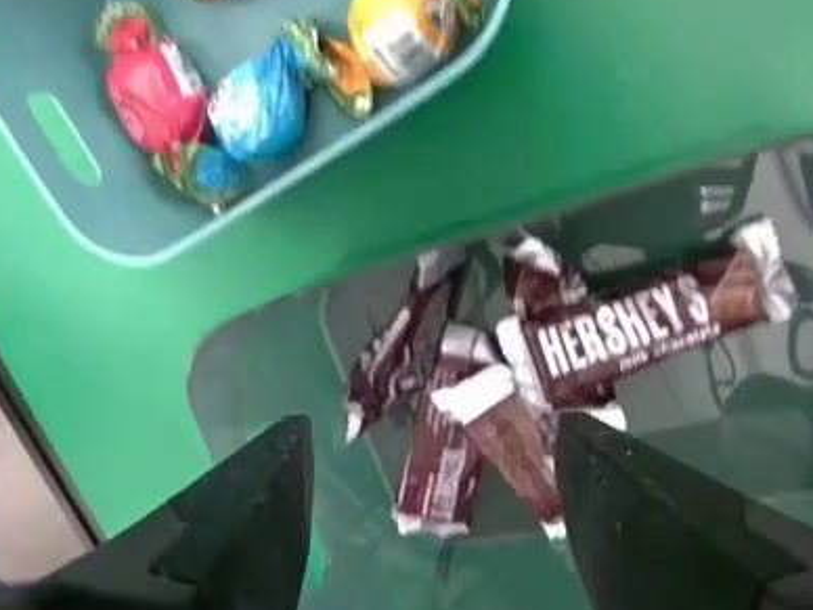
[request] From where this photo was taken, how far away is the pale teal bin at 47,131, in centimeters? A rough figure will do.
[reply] 23 cm
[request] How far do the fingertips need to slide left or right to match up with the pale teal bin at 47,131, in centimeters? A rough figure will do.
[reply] left by 12 cm
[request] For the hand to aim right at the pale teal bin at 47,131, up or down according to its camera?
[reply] up
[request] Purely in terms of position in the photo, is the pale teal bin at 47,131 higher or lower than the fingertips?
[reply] higher
